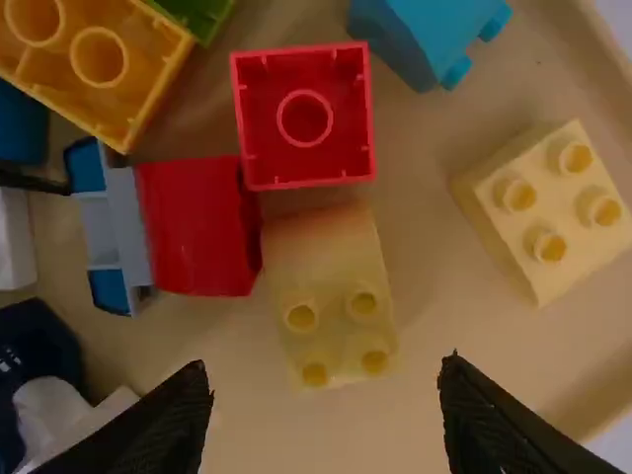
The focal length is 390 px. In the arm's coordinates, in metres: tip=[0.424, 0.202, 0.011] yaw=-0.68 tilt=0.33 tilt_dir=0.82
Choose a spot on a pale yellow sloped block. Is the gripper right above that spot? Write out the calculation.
Pale yellow sloped block: pixel (331, 297)
Going straight down, the gripper lands at: (325, 364)
Gap right in the image ~ 0.001 m
Gap up in the image ~ 0.019 m
Image right, in the arm's axes = (cos(yaw), sin(yaw)) = (cos(-0.68), sin(-0.68)) = (0.778, -0.629)
Image up, in the arm's axes = (-sin(yaw), cos(yaw)) = (0.629, 0.778)
Move = gap right * image right + gap up * image up = 0.001 * (0.778, -0.629) + 0.019 * (0.629, 0.778) = (0.013, 0.014) m
Target = tip + move = (0.424, 0.202) + (0.013, 0.014) = (0.437, 0.216) m
Distance to move = sqrt(0.013**2 + 0.014**2) = 0.019 m
Lined up (within 0.02 m)? 0.019 < 0.02, so yes
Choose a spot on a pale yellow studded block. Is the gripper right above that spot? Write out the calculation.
Pale yellow studded block: pixel (543, 211)
Going straight down, the gripper lands at: (325, 364)
Gap right in the image ~ 0.058 m
Gap up in the image ~ 0.040 m
Image right, in the arm's axes = (cos(yaw), sin(yaw)) = (cos(-0.68), sin(-0.68)) = (0.778, -0.629)
Image up, in the arm's axes = (-sin(yaw), cos(yaw)) = (0.629, 0.778)
Move = gap right * image right + gap up * image up = 0.058 * (0.778, -0.629) + 0.040 * (0.629, 0.778) = (0.070, -0.005) m
Target = tip + move = (0.424, 0.202) + (0.070, -0.005) = (0.494, 0.197) m
Distance to move = sqrt(0.070**2 + (-0.005)**2) = 0.070 m
Lined up (within 0.02 m)? 0.070 >= 0.02, so no
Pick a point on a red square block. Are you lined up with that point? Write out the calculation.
Red square block: pixel (304, 118)
Going straight down, the gripper lands at: (325, 364)
Gap right in the image ~ -0.005 m
Gap up in the image ~ 0.064 m
Image right, in the arm's axes = (cos(yaw), sin(yaw)) = (cos(-0.68), sin(-0.68)) = (0.778, -0.629)
Image up, in the arm's axes = (-sin(yaw), cos(yaw)) = (0.629, 0.778)
Move = gap right * image right + gap up * image up = -0.005 * (0.778, -0.629) + 0.064 * (0.629, 0.778) = (0.036, 0.053) m
Target = tip + move = (0.424, 0.202) + (0.036, 0.053) = (0.460, 0.255) m
Distance to move = sqrt(0.036**2 + 0.053**2) = 0.064 m
Lined up (within 0.02 m)? 0.064 >= 0.02, so no
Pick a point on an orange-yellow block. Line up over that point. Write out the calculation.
Orange-yellow block: pixel (100, 59)
Going straight down, the gripper lands at: (325, 364)
Gap right in the image ~ -0.054 m
Gap up in the image ~ 0.078 m
Image right, in the arm's axes = (cos(yaw), sin(yaw)) = (cos(-0.68), sin(-0.68)) = (0.778, -0.629)
Image up, in the arm's axes = (-sin(yaw), cos(yaw)) = (0.629, 0.778)
Move = gap right * image right + gap up * image up = -0.054 * (0.778, -0.629) + 0.078 * (0.629, 0.778) = (0.007, 0.095) m
Target = tip + move = (0.424, 0.202) + (0.007, 0.095) = (0.431, 0.297) m
Distance to move = sqrt(0.007**2 + 0.095**2) = 0.095 m
Lined up before moving (within 0.02 m)? 0.095 >= 0.02, so no
